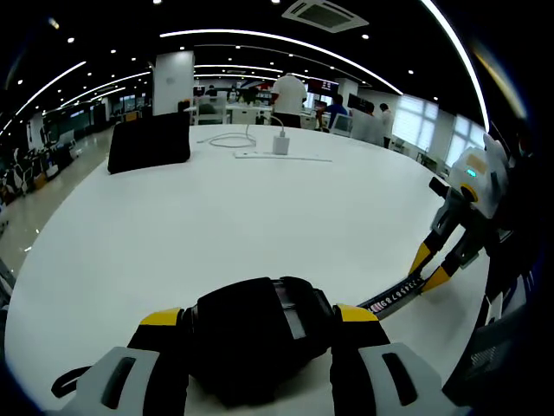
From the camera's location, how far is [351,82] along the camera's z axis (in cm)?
476.4

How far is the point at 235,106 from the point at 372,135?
2446 millimetres

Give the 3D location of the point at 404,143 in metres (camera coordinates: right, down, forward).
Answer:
(4.244, -2.354, 4.137)

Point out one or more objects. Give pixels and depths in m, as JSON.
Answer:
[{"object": "black tape measure", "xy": [260, 337], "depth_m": 0.058}]

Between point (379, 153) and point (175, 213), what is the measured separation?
3.564 ft

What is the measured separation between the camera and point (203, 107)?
236.4cm

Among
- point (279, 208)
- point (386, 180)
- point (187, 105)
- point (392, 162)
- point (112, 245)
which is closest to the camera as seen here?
point (112, 245)

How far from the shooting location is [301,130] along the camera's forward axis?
3.239 feet

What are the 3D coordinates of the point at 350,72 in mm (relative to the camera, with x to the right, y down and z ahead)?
(2752, -4872, 4157)

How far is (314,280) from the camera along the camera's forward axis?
0.593 feet

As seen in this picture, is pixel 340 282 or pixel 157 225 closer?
pixel 340 282

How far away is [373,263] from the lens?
0.205m

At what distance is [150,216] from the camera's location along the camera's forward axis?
0.230m

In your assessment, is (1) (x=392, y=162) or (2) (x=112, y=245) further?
(1) (x=392, y=162)

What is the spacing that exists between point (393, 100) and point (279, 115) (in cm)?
482.1

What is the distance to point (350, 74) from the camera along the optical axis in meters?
4.331

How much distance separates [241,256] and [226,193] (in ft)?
0.455

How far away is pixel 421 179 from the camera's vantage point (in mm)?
657
